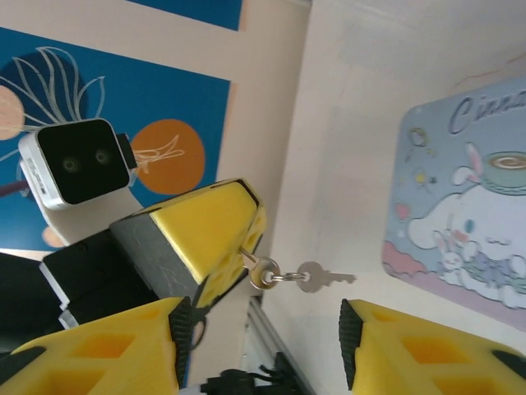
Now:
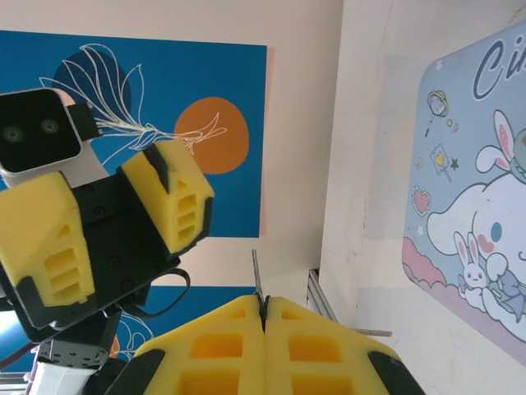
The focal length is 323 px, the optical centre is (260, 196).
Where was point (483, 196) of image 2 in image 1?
[457, 202]
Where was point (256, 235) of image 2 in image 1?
hidden
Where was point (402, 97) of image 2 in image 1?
[359, 138]
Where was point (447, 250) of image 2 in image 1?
[427, 245]
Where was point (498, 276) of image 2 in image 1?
[472, 257]
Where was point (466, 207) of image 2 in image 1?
[443, 211]
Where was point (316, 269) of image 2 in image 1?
[257, 296]
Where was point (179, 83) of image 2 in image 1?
[141, 101]
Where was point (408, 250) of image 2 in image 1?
[388, 251]
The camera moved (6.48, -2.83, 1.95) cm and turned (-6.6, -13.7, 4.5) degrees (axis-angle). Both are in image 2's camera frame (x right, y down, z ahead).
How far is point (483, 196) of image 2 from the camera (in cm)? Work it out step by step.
In image 1: (457, 202)
Lens distortion: small
Without the rotation = (457, 202) rotated by (6.6, 13.7, -4.5) degrees = (584, 139)
Parallax in x = 584 − 483 = 101 px
Pixels from centre = 584 − 260 = 324 px
Depth = (focal length × move right − pixels from centre × move ahead) ÷ parallax = (323 × 6.48 − 324 × 1.95) ÷ 101 = (2093.04 − 631.8) ÷ 101 = 1461.24 ÷ 101 = 14.5 cm
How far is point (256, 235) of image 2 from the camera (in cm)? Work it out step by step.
In image 1: hidden, so can't triangulate
Depth by eye ≈ 75.1 cm
